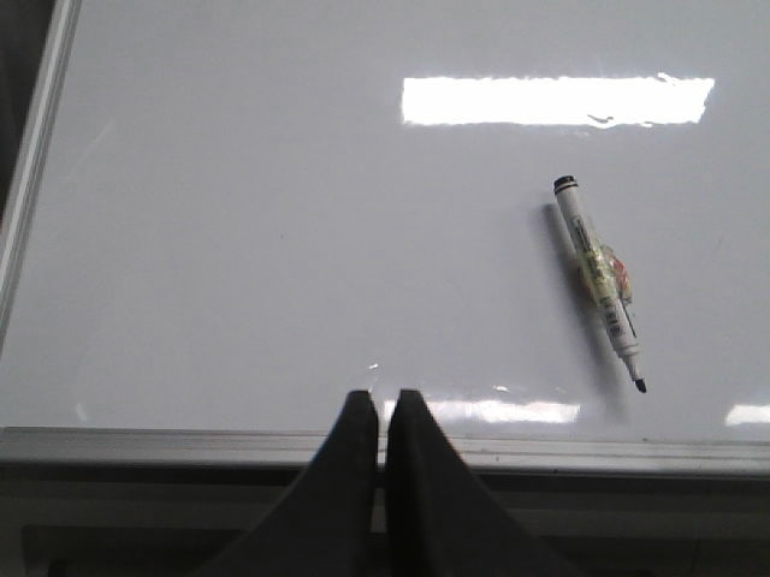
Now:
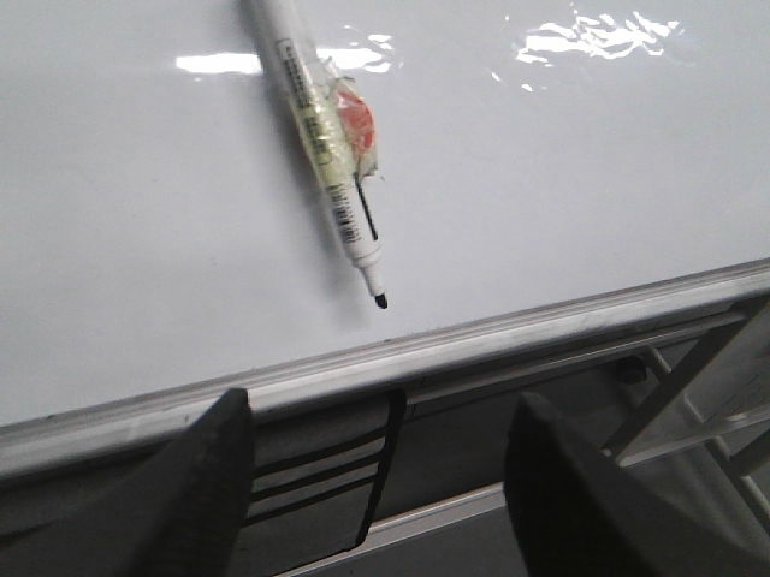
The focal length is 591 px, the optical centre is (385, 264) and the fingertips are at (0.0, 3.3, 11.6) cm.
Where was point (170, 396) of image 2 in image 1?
[486, 440]
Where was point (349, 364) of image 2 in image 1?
[614, 450]
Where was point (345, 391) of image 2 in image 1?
[613, 470]
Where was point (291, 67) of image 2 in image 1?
[580, 231]
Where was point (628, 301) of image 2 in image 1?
out of view
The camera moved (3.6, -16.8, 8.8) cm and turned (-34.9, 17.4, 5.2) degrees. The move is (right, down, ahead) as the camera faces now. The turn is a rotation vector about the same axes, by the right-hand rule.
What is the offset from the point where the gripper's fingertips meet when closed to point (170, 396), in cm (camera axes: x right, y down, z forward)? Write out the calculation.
Match in image 1: (486, 440)
Lens distortion: small
With the camera's turn undone = (486, 440) rotated by (34.9, -17.4, -5.2) degrees = (298, 64)
Parallax in y = 64 - 396 = -332 px
Pixels from centre = 64 - 264 = -200 px
Depth = (focal length * move down - pixels from centre * move ahead) / parallax = (591 * (-16.8) - (-200) * 8.8) / (-332) = (-9928.8 - (-1760)) / (-332) = -8168.8 / (-332) = 24.6 cm
Right of the camera = (x - centre x) * depth / focal length = (170 - 385) * 24.6 / 591 = -8.9 cm
Down from the camera = (y - centre y) * depth / focal length = (396 - 264) * 24.6 / 591 = 5.5 cm
Offset = (right, down, depth) - fingertips = (-8.9, 5.5, 24.6) - (0.0, 3.3, 11.6) = (-8.9, 2.2, 13.0) cm
Would the fingertips close on that exact spot? no
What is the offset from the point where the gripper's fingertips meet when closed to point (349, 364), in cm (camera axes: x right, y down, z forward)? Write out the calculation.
Match in image 1: (614, 450)
Lens distortion: small
With the camera's turn undone = (614, 450) rotated by (34.9, -17.4, -5.2) degrees = (419, 63)
Parallax in y = 63 - 364 = -301 px
Pixels from centre = 63 - 264 = -201 px
Depth = (focal length * move down - pixels from centre * move ahead) / parallax = (591 * (-16.8) - (-201) * 8.8) / (-301) = (-9928.8 - (-1768.8)) / (-301) = -8160 / (-301) = 27.1 cm
Right of the camera = (x - centre x) * depth / focal length = (349 - 385) * 27.1 / 591 = -1.7 cm
Down from the camera = (y - centre y) * depth / focal length = (364 - 264) * 27.1 / 591 = 4.6 cm
Offset = (right, down, depth) - fingertips = (-1.7, 4.6, 27.1) - (0.0, 3.3, 11.6) = (-1.7, 1.3, 15.5) cm
Would the fingertips close on that exact spot? no
